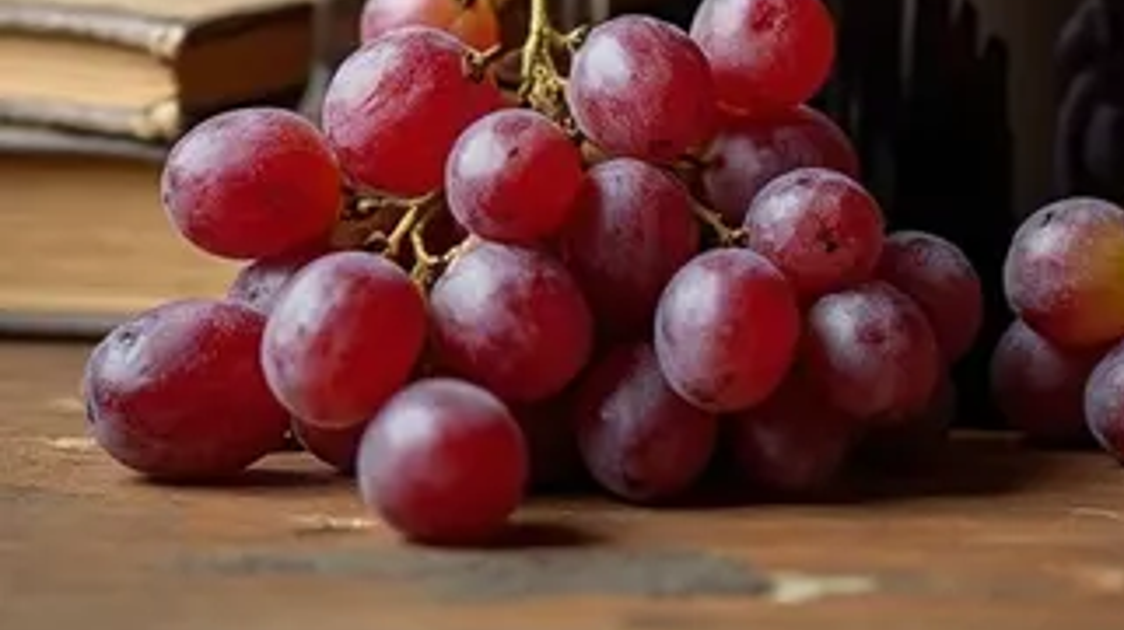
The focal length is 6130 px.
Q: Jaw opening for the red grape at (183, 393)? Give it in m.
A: 0.028
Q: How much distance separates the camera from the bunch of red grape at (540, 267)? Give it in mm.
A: 938
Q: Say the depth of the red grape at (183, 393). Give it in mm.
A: 949
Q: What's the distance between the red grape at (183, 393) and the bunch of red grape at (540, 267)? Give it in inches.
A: 2.4
